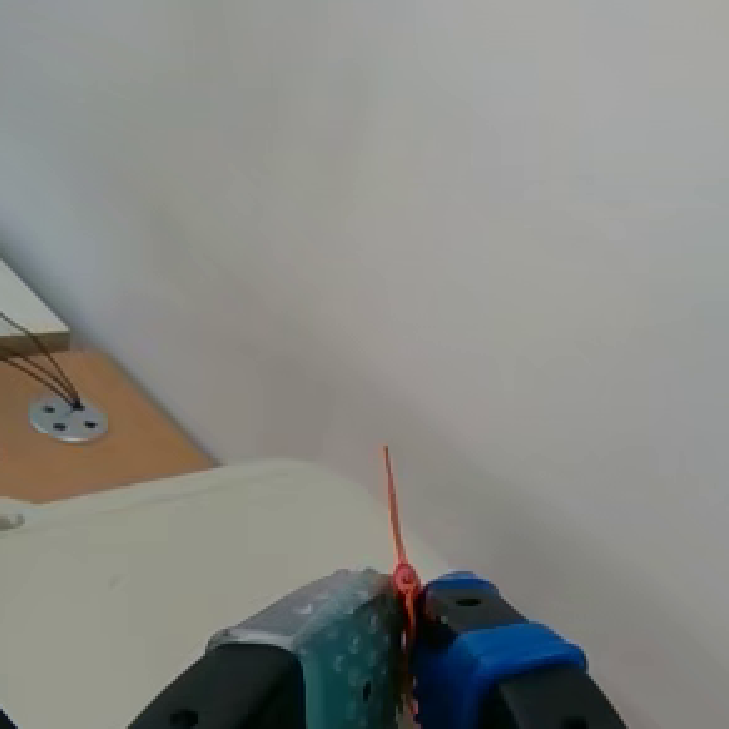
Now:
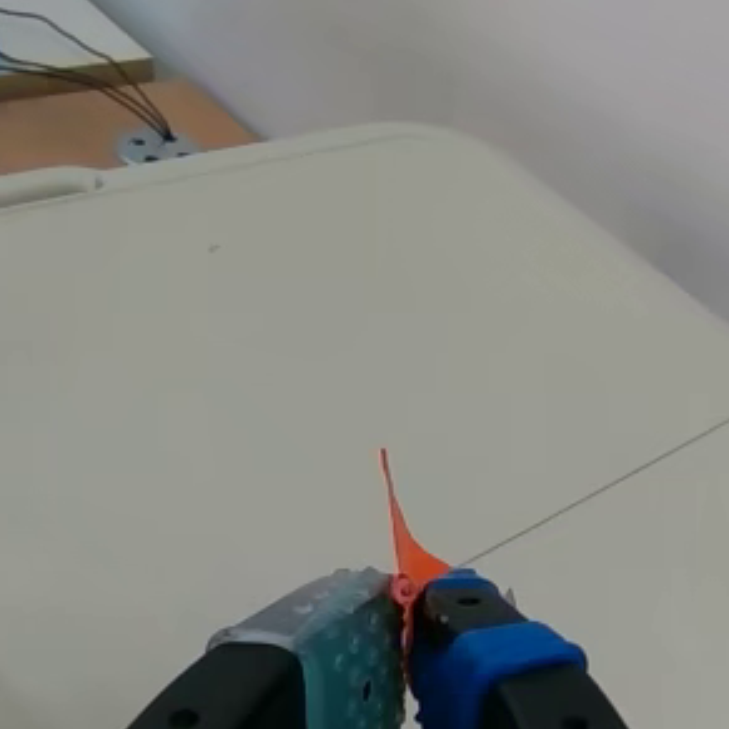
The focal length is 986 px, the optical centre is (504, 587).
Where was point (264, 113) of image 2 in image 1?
[165, 386]
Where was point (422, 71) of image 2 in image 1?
[307, 384]
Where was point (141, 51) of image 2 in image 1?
[58, 323]
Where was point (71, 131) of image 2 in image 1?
out of view
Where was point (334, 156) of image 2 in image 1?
[225, 492]
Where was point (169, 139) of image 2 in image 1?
[77, 407]
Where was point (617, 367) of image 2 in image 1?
hidden
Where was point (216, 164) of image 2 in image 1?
[124, 500]
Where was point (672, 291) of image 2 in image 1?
hidden
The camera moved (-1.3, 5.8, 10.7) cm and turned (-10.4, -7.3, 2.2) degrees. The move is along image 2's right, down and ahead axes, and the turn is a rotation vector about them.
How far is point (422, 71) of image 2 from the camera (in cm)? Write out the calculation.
Match in image 1: (307, 384)
Lens distortion: too large to triangulate
Estimated depth ≈ 74.7 cm
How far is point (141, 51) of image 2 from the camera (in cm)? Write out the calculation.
Match in image 1: (58, 323)
Lens distortion: too large to triangulate
Estimated depth ≈ 94.9 cm
